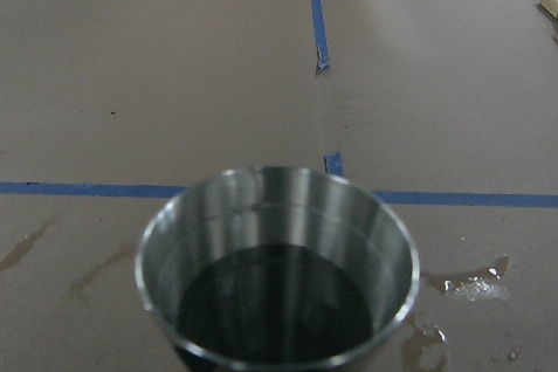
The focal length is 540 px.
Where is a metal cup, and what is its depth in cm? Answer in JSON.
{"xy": [270, 231], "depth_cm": 11.8}
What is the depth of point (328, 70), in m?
0.428
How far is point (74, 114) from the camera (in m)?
0.363
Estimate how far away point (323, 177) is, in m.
0.112
